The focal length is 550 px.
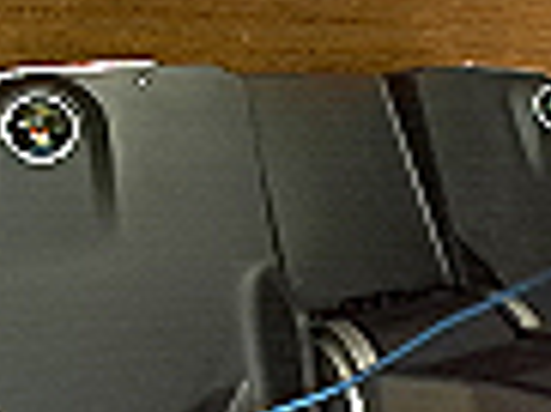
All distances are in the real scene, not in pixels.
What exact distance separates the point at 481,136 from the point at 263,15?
322 mm

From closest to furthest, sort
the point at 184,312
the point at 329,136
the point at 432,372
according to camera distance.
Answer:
1. the point at 432,372
2. the point at 184,312
3. the point at 329,136

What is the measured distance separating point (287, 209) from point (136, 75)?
7.03 inches

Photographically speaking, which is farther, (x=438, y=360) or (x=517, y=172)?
(x=517, y=172)

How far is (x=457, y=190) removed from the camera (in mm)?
552

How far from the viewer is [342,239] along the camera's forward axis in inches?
20.83

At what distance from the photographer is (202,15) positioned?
2.477 ft

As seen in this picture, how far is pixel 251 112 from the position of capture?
1.804ft

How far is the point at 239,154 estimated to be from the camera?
0.486 m

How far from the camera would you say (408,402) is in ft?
1.128

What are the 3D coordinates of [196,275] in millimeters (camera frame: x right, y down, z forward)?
(-62, 55, 452)

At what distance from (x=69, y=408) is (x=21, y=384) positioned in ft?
0.122

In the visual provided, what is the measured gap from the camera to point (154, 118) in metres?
0.472

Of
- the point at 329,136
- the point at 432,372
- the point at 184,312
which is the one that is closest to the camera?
the point at 432,372

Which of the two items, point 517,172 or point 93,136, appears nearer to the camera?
point 93,136

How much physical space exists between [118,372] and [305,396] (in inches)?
5.50

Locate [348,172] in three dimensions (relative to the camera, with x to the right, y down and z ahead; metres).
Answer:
(0.075, -0.035, 0.557)

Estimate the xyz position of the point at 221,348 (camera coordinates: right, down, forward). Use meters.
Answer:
(-0.041, 0.110, 0.442)

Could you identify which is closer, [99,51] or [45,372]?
[45,372]

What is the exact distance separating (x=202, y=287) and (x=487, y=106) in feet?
1.222

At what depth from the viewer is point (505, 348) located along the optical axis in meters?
0.375

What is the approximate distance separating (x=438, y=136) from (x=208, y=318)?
11.74 inches

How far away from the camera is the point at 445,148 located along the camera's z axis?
1.837 ft
